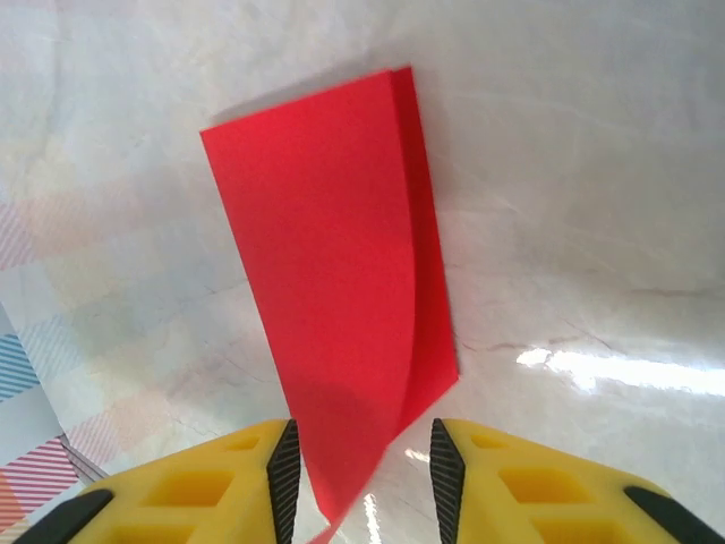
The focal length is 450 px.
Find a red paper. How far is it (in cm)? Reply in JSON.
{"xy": [323, 178], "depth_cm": 13.7}
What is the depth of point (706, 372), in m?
0.098
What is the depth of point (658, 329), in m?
0.101
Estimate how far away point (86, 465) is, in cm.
61.7
